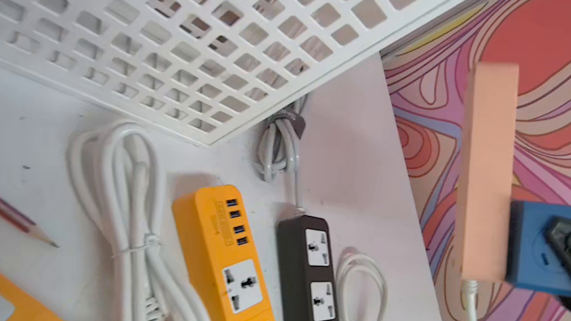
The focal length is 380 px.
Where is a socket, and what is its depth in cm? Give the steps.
Position in the image: (305, 254)
Edges: (283, 308), (335, 303)
Size in pixels = √((335 - 283)² + (308 - 303)²) = 52 px
Physical size ≈ 5.2 cm
Depth = focal length · physical size / size in pixels = 380 · 5.2 / 52 = 38.0 cm
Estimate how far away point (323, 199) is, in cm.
48.0
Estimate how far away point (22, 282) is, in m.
0.213
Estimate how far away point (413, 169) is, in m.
0.802
